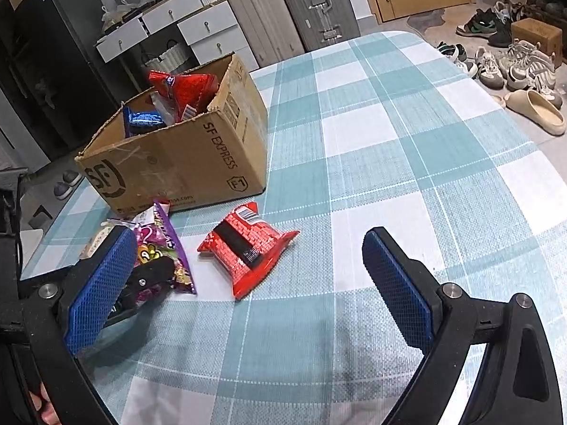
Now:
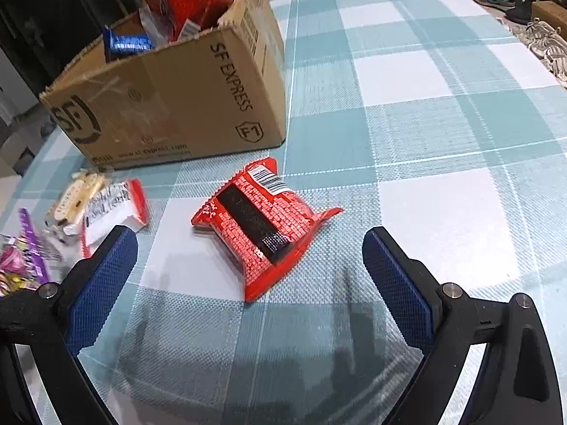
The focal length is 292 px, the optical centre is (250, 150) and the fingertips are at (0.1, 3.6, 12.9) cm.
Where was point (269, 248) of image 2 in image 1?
[247, 258]
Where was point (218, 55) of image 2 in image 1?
[209, 131]
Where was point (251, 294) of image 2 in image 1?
[237, 293]
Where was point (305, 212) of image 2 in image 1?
[271, 233]
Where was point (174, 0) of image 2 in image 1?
[177, 89]
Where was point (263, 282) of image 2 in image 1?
[245, 283]
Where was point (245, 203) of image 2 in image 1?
[231, 231]
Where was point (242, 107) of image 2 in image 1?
[230, 166]
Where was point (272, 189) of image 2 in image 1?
[251, 221]
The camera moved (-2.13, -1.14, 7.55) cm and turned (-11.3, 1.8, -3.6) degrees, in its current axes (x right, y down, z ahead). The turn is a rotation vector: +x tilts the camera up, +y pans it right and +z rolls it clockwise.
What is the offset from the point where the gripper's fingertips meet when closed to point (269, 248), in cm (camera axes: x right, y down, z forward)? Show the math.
Same point in image 1: (247, 258)
Lens distortion: small
Without the rotation = (247, 258) rotated by (11.3, -1.8, 3.6) degrees = (233, 196)
Shift in y = 196 - 248 = -52 px
Pixels from centre = 196 - 150 = 46 px
Depth = (focal length * move down - pixels from centre * move ahead) / shift = (292 * (-1.14) - 46 * 7.55) / (-52) = (-332.88 - 347.3) / (-52) = -680.18 / (-52) = 13.1 cm
Right of the camera: about 0.9 cm
Down from the camera: about 4.6 cm
From the fingertips = (right, down, depth) - fingertips = (0.9, 4.6, 13.1) - (0.1, 3.6, 12.9) = (0.8, 1.0, 0.2) cm
Would the fingertips close on that exact spot? yes
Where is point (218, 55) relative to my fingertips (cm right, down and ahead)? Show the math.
Same point in image 1: (209, 131)
Lens distortion: too large to triangulate
Estimated depth: about 16.9 cm
Right of the camera: about -1.9 cm
Down from the camera: about -5.7 cm
From the fingertips = (right, down, depth) - fingertips = (-1.9, -5.7, 16.9) - (0.1, 3.6, 12.9) = (-2.0, -9.3, 4.0) cm
Would the fingertips close on that exact spot? no
